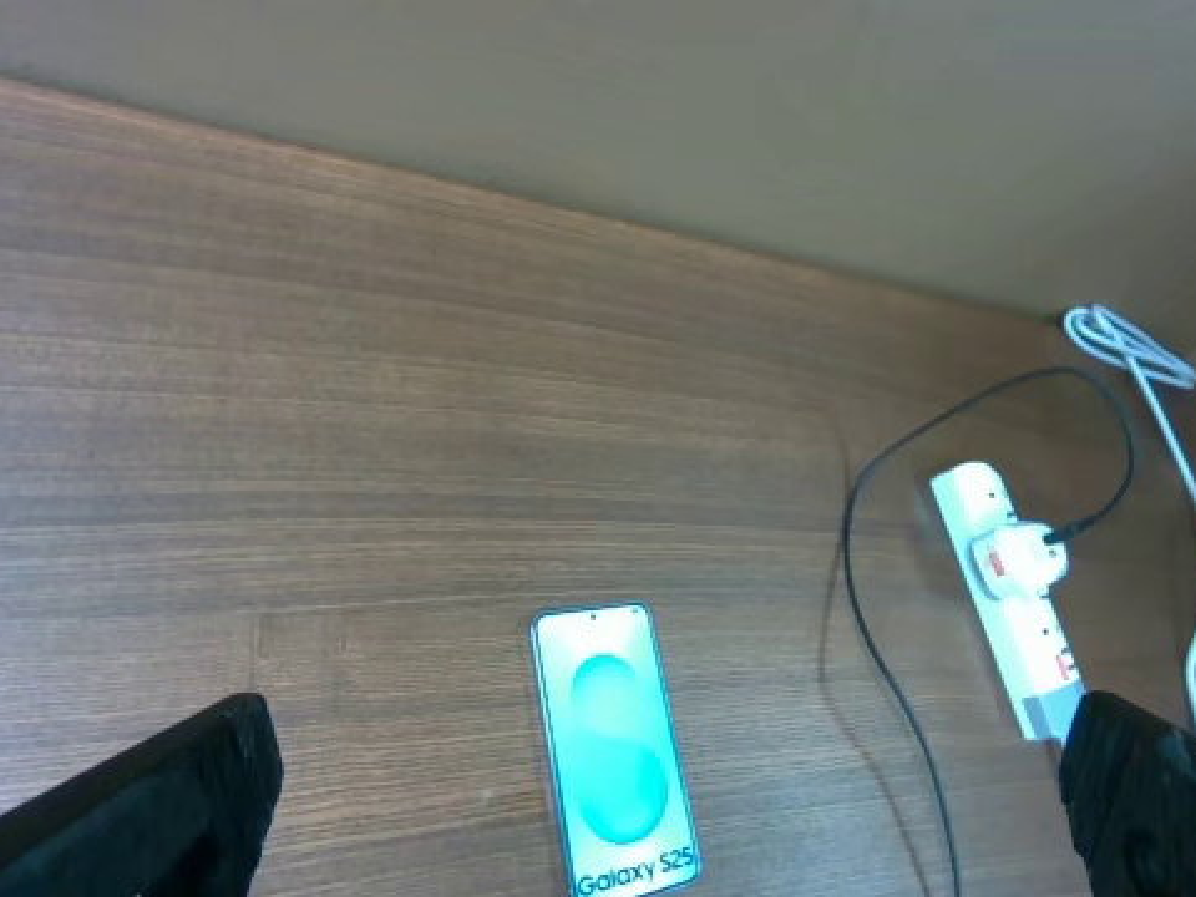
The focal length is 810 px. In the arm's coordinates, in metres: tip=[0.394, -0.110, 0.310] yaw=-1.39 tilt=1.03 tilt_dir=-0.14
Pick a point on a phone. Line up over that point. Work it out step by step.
Phone: at (629, 830)
Where the gripper would land: (325, 837)
Offset right in the picture ≈ 0.143 m
Offset up in the picture ≈ 0.006 m
Picture right, in the arm's axes = (cos(yaw), sin(yaw)) = (cos(-1.39), sin(-1.39)) = (0.180, -0.984)
Picture up, in the arm's axes = (-sin(yaw), cos(yaw)) = (0.984, 0.180)
Move = offset right · picture right + offset up · picture up = 0.143 · (0.180, -0.984) + 0.006 · (0.984, 0.180) = (0.032, -0.140) m
Goal = tip + move = (0.394, -0.110) + (0.032, -0.140) = (0.426, -0.250) m
Length of the move = √(0.032² + (-0.140)²) = 0.144 m
Lined up already (within 0.02 m)? 0.144 ≥ 0.02, so no
